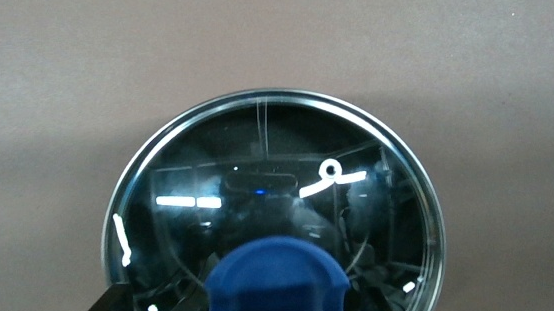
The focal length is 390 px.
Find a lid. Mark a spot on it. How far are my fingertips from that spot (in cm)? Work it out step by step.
Where the fingertips would meet: at (247, 308), depth ≈ 16.4 cm
Lid: at (259, 165), depth ≈ 20.2 cm
Ahead = object depth − fingertip depth = 20.2 − 16.4 = 3.8 cm
Right of the fingertips ≈ 0.4 cm
Down from the fingertips ≈ -6.1 cm
Straight-line distance = √(ahead² + right² + down²) = √(3.8² + 0.4² + (-6.1)²) = 7.2 cm
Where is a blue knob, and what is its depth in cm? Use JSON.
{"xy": [276, 290], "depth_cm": 15.0}
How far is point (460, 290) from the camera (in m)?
0.289
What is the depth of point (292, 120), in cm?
19.9
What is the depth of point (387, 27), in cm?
25.7
